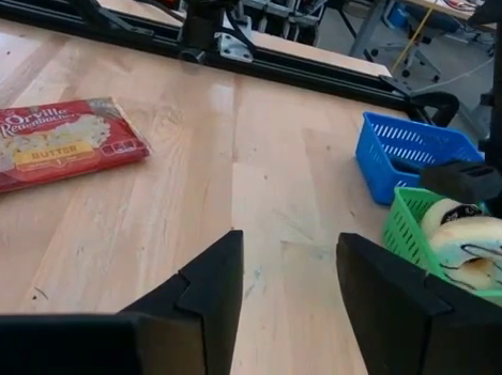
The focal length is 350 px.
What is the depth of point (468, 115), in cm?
275.0
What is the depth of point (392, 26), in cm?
362.7
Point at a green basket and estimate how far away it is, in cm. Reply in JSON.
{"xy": [405, 240], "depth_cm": 32.3}
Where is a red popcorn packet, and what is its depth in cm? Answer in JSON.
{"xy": [8, 150], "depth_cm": 28.9}
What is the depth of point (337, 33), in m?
3.26
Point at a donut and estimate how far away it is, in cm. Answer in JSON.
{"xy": [483, 250], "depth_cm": 27.3}
